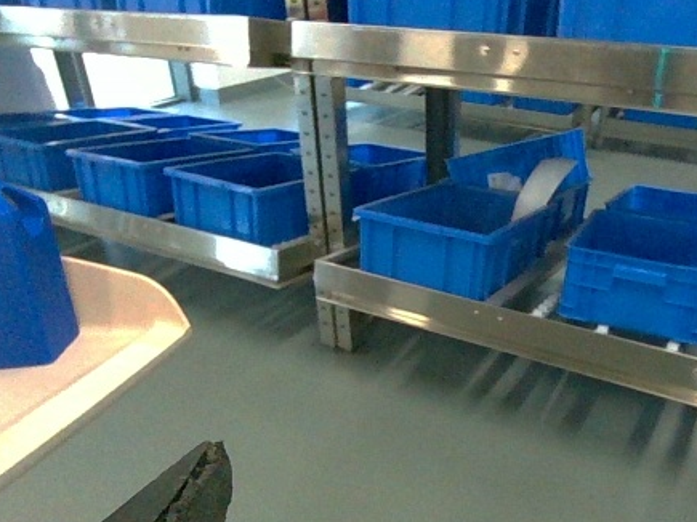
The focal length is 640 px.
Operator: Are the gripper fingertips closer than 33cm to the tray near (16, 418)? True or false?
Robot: True
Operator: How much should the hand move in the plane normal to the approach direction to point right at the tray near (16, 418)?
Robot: Left 18.7cm; down 10.2cm
